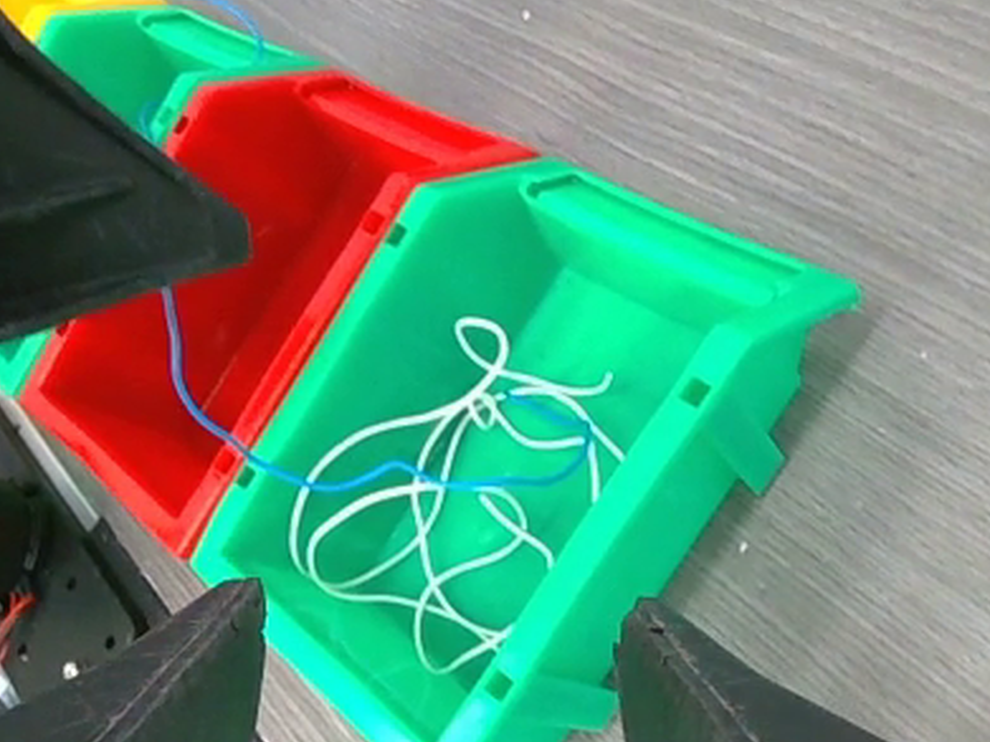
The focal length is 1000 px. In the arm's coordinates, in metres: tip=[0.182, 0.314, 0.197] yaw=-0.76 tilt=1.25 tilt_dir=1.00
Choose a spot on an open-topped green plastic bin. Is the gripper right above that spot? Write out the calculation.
Open-topped green plastic bin: pixel (606, 282)
Where the gripper would land: (741, 720)
Gap right in the picture ≈ -0.030 m
Gap up in the picture ≈ 0.149 m
Picture right, in the arm's axes = (cos(yaw), sin(yaw)) = (cos(-0.76), sin(-0.76)) = (0.725, -0.689)
Picture up, in the arm's axes = (-sin(yaw), cos(yaw)) = (0.689, 0.725)
Move = gap right × picture right + gap up × picture up = -0.030 × (0.725, -0.689) + 0.149 × (0.689, 0.725) = (0.081, 0.129) m
Target = tip + move = (0.182, 0.314) + (0.081, 0.129) = (0.263, 0.443) m
Length of the move = √(0.081² + 0.129²) = 0.152 m
Lined up (within 0.02 m)? 0.152 ≥ 0.02, so no
